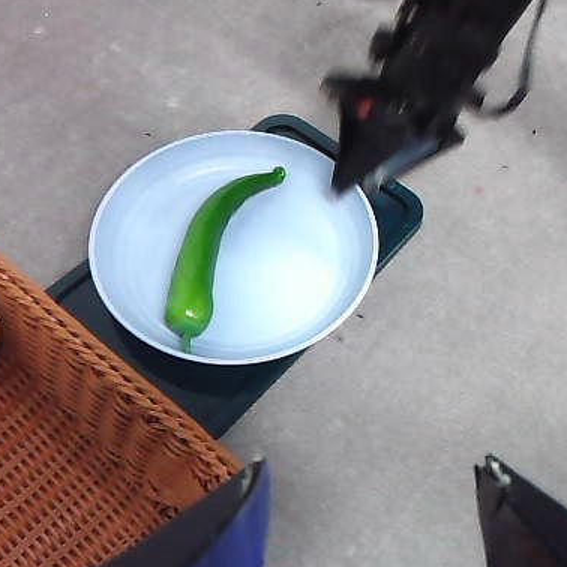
Q1. Measure the gap from the fingertips to the wicker basket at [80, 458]. Tell me briefly.
A1. Close to 341 mm.

Q2. Measure the gap from the fingertips to the pepper at [189, 308]. Tell me briefly.
A2. Close to 352 mm.

Q3. Measure the gap from the fingertips to the dark tray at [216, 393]. Tell me briefly.
A3. Close to 340 mm.

Q4. Measure the gap from the fingertips to the plate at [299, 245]. Tell me briefly.
A4. Close to 408 mm.

